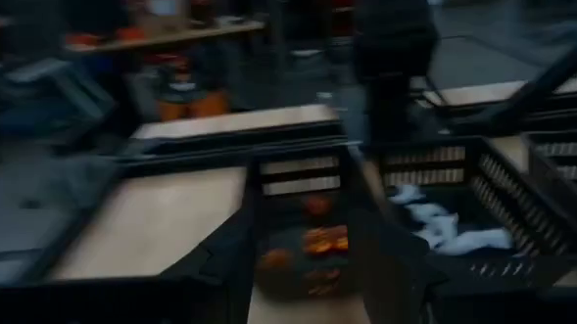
Estimate depth: the surface at (33, 260). Use m.
=> 0.29 m
What's the camera depth reading for the surface at (230, 7), in m?
=> 2.38 m
When you look at this photo, can you tell me which of the two, the surface at (302, 51) or the surface at (201, 33), is positioned farther away from the camera that took it?
=> The surface at (302, 51)
Is the surface at (544, 24) more than 1.6 m from where the picture was taken? Write 1 for yes and 0 for no.
=> 1
What's the camera depth reading for the surface at (42, 114), in m?
=> 1.77 m
